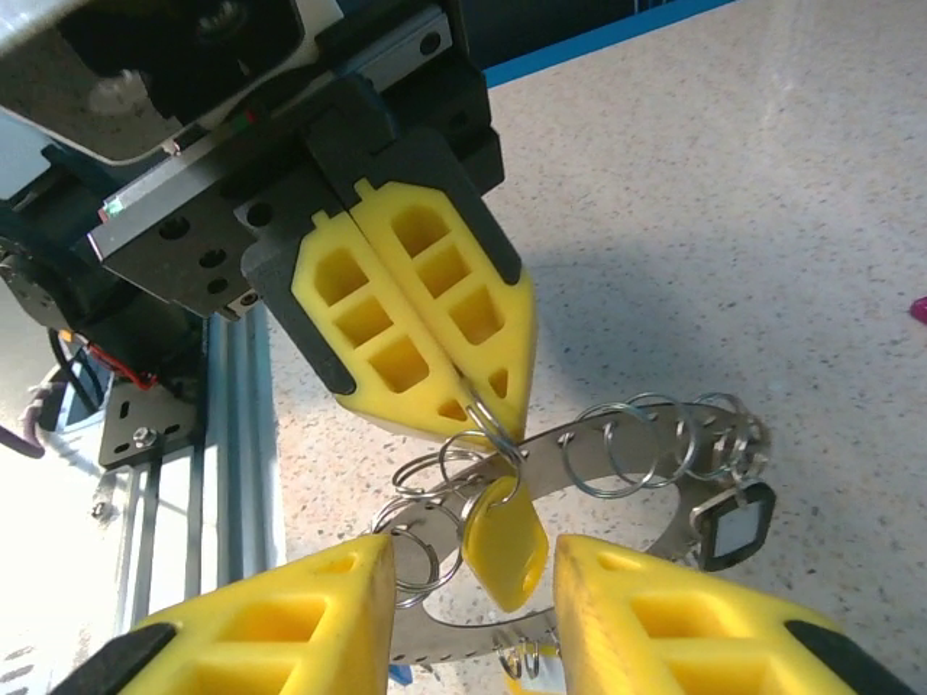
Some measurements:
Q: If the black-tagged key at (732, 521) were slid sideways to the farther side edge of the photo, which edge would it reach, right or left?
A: left
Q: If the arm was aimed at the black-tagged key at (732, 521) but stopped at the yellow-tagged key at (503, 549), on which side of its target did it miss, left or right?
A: left
